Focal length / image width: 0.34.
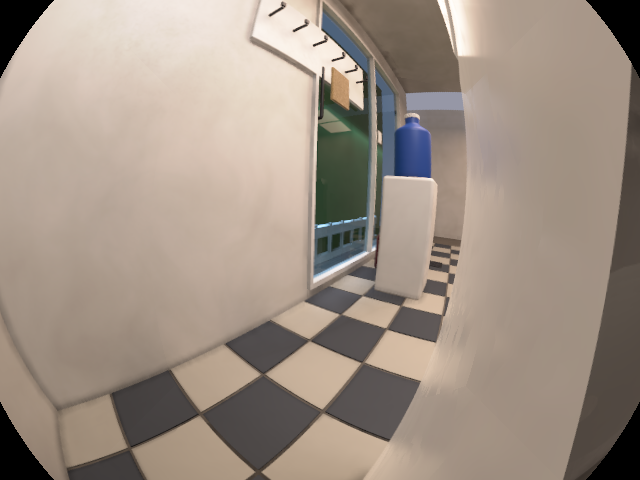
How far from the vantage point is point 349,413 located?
56.2 cm

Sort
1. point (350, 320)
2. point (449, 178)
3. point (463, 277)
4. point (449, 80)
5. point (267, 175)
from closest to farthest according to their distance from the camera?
point (463, 277) < point (267, 175) < point (350, 320) < point (449, 80) < point (449, 178)

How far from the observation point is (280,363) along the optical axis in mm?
818

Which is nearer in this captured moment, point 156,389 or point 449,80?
point 156,389

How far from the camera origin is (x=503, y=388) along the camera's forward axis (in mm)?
16

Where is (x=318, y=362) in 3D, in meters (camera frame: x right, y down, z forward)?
(-0.006, 0.527, 0.828)

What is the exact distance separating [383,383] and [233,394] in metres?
0.58

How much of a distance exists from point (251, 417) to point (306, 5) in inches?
90.39

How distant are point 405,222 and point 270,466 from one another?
4.716ft

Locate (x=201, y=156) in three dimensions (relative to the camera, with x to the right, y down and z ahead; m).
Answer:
(-0.454, -0.320, 0.700)

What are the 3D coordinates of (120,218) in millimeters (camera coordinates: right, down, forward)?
(-644, -69, 484)

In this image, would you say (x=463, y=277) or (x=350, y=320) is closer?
(x=463, y=277)

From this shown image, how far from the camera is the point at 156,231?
603mm

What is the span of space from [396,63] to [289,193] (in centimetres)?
276.2

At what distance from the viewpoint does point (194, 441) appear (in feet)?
1.21

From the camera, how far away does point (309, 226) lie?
1315 millimetres

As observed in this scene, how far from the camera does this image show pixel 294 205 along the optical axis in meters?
1.19

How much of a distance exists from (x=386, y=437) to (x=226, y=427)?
0.51 m

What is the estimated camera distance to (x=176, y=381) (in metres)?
0.60

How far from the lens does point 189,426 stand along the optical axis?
41.8cm

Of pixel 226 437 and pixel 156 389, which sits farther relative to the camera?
pixel 156 389

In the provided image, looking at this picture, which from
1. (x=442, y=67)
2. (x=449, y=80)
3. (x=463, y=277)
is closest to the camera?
(x=463, y=277)

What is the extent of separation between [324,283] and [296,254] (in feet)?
1.42
